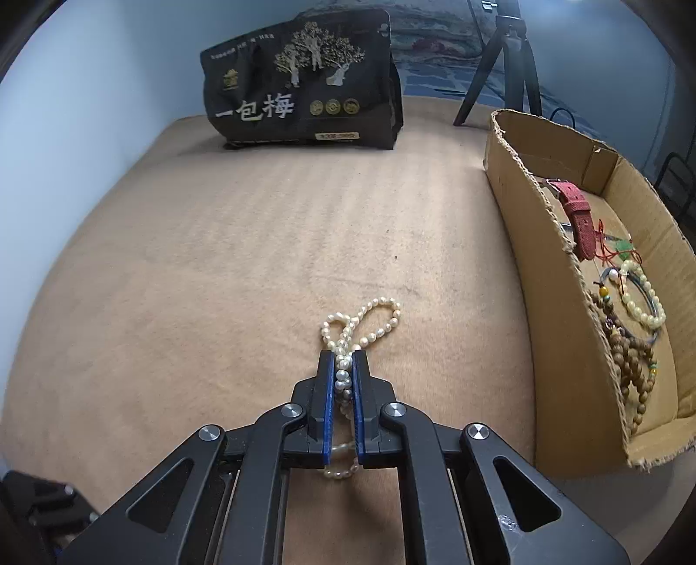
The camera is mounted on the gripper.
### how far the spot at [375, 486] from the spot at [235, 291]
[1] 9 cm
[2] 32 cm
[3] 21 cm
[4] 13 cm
[4] 13 cm

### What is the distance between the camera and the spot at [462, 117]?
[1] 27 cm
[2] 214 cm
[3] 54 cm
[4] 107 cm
[1] 27 cm

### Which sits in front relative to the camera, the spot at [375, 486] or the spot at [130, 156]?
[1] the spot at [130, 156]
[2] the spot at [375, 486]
[2] the spot at [375, 486]

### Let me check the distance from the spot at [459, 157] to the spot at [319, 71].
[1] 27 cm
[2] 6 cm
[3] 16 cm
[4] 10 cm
[3] 16 cm

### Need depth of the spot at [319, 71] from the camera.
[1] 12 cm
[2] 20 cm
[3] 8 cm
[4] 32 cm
[2] 20 cm

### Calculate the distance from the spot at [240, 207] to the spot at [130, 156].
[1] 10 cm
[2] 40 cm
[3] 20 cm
[2] 40 cm

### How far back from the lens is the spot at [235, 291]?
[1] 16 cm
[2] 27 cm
[1] 16 cm

